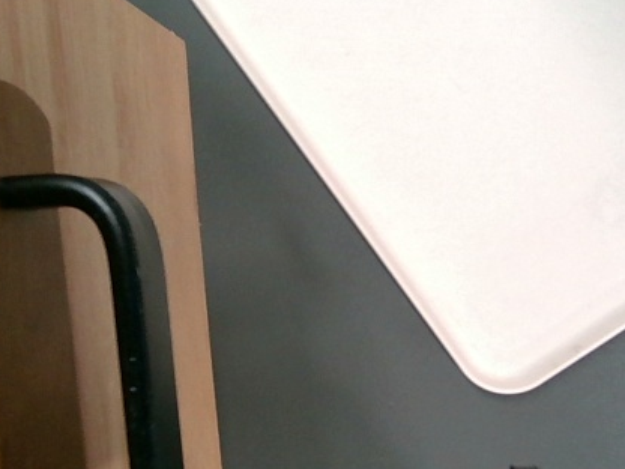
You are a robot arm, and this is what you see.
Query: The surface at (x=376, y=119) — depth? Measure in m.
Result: 0.385 meters
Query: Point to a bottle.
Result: Not in view
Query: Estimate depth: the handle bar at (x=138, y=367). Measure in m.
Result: 0.122 meters
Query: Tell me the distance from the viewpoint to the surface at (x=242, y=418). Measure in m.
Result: 0.419 meters
